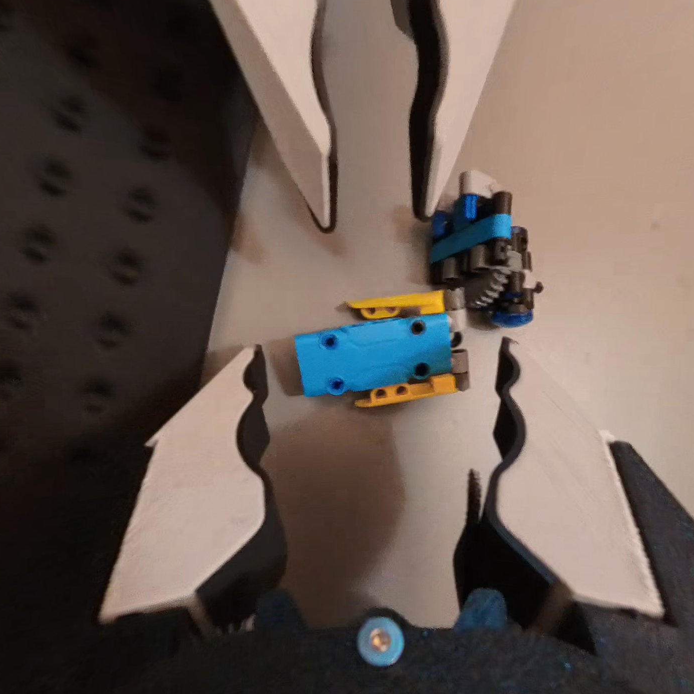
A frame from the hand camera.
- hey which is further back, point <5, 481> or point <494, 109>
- point <494, 109>
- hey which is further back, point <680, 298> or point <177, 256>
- point <680, 298>
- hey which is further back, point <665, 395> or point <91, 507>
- point <665, 395>
